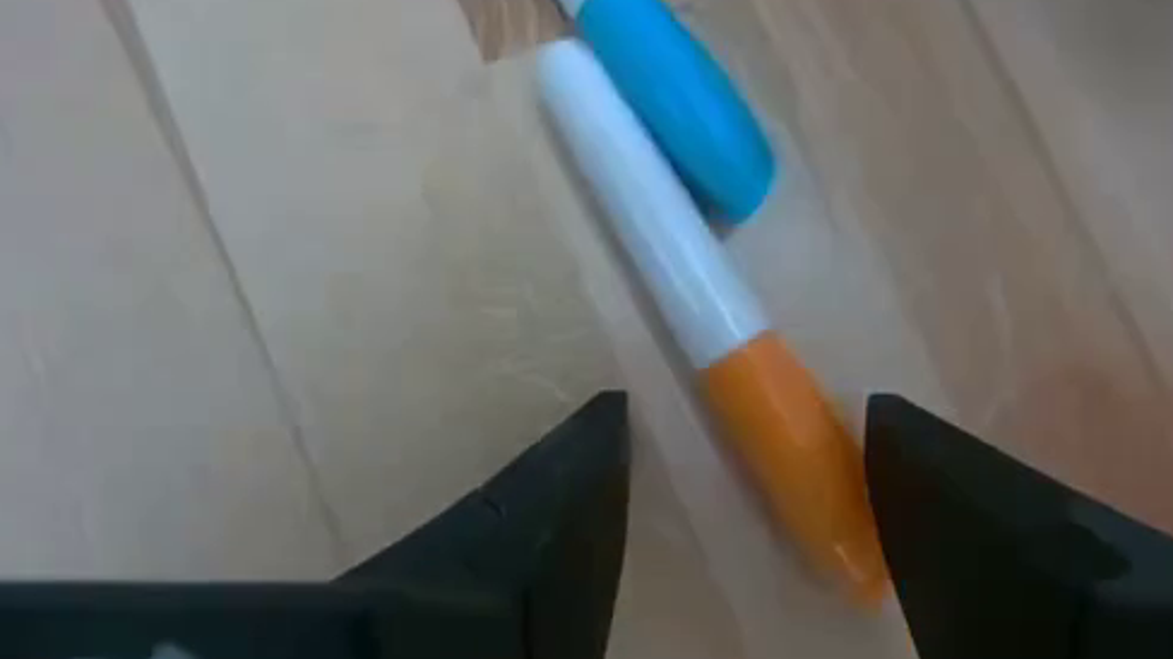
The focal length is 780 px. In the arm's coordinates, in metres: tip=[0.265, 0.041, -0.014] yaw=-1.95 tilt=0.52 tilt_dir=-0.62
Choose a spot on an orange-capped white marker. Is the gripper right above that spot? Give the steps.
Orange-capped white marker: pixel (748, 383)
Going straight down, the gripper lands at: (747, 416)
Error right in the picture ≈ -0.001 m
Error up in the picture ≈ 0.004 m
Picture right, in the arm's axes = (cos(yaw), sin(yaw)) = (cos(-1.95), sin(-1.95)) = (-0.370, -0.929)
Picture up, in the arm's axes = (-sin(yaw), cos(yaw)) = (0.929, -0.370)
Move = error right · picture right + error up · picture up = -0.001 · (-0.370, -0.929) + 0.004 · (0.929, -0.370) = (0.004, -0.001) m
New position = tip + move = (0.265, 0.041) + (0.004, -0.001) = (0.269, 0.040) m
Length of the move = √(0.004² + (-0.001)²) = 0.004 m
Lined up (within 0.02 m)? 0.004 < 0.02, so yes
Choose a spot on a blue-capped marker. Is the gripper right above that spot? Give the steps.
Blue-capped marker: pixel (669, 85)
Going straight down, the gripper lands at: (747, 416)
Error right in the picture ≈ -0.011 m
Error up in the picture ≈ 0.045 m
Picture right, in the arm's axes = (cos(yaw), sin(yaw)) = (cos(-1.95), sin(-1.95)) = (-0.370, -0.929)
Picture up, in the arm's axes = (-sin(yaw), cos(yaw)) = (0.929, -0.370)
Move = error right · picture right + error up · picture up = -0.011 · (-0.370, -0.929) + 0.045 · (0.929, -0.370) = (0.046, -0.006) m
New position = tip + move = (0.265, 0.041) + (0.046, -0.006) = (0.311, 0.035) m
Length of the move = √(0.046² + (-0.006)²) = 0.046 m
Lined up (within 0.02 m)? 0.046 ≥ 0.02, so no
